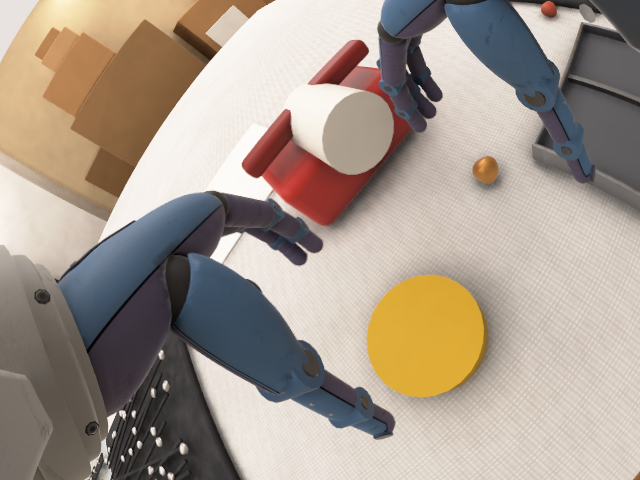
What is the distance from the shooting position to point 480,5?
73 millimetres

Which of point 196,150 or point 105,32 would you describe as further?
point 105,32

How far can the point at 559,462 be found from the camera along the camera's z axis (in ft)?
0.433

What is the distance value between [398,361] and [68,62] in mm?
3514

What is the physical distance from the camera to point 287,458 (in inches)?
11.56

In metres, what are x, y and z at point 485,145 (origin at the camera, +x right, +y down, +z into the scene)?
(0.199, -0.113, 0.299)

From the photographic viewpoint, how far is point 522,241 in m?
0.237

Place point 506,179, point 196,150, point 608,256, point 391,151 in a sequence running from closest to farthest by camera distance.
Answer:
point 608,256 < point 506,179 < point 391,151 < point 196,150

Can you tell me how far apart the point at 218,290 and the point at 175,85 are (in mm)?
3264

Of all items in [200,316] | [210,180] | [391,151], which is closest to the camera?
[200,316]

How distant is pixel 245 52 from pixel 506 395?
171.3cm

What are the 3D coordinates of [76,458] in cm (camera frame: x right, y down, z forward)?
(-4.9, 4.4, 3.2)

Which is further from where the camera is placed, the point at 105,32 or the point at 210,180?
the point at 105,32

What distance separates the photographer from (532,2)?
0.303 meters

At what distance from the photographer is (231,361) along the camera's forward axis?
85mm

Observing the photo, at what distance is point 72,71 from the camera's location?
180.9 cm

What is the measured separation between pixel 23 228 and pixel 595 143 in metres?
4.586

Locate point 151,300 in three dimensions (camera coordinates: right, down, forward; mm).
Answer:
(-44, 16, 67)

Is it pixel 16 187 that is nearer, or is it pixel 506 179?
pixel 506 179

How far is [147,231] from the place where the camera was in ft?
0.263

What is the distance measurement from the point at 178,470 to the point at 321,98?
0.602 metres

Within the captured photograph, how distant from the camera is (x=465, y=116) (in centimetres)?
33.1

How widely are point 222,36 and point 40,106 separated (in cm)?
246.4
